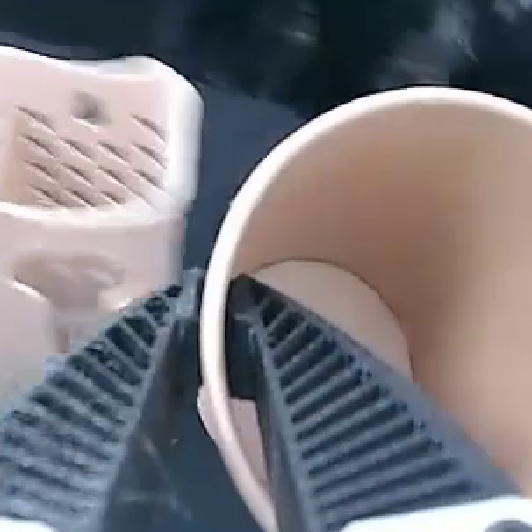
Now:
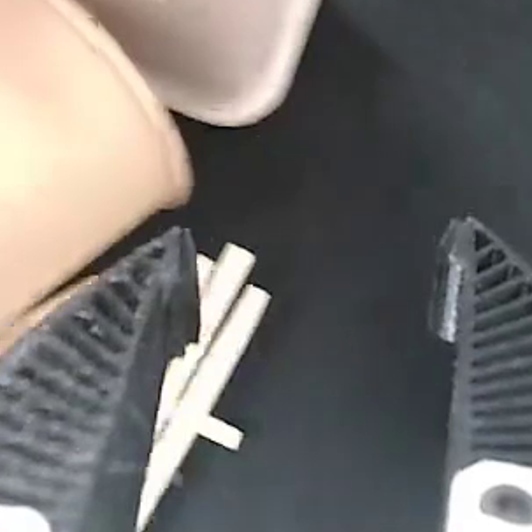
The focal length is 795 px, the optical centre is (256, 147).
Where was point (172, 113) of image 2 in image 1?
hidden
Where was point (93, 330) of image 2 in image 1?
on the gripper
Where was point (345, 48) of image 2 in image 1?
[196, 456]
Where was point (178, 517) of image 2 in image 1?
out of view
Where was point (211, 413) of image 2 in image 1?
out of view
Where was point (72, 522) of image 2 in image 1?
on the gripper
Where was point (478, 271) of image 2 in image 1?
on the gripper
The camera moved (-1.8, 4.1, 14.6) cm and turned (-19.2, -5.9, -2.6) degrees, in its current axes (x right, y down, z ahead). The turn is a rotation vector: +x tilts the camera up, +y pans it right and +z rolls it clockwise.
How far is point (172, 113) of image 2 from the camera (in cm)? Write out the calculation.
Same point in image 1: hidden, so can't triangulate
Depth by eye ≈ 22.6 cm
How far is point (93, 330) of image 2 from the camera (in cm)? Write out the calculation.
Same point in image 1: it moves with the camera, so can't triangulate
Depth by eye ≈ 10.9 cm
